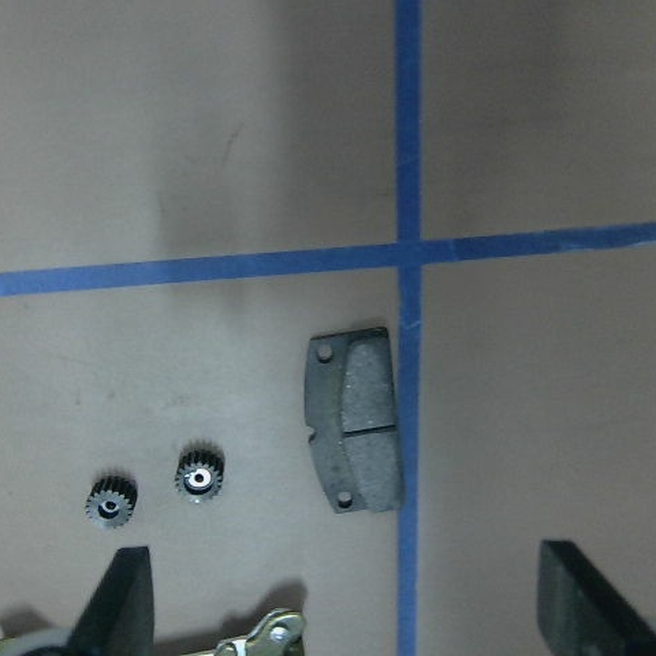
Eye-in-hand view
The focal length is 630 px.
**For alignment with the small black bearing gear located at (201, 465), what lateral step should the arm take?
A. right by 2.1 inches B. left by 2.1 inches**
B

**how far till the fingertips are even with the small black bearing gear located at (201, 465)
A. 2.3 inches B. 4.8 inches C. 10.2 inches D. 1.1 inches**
B

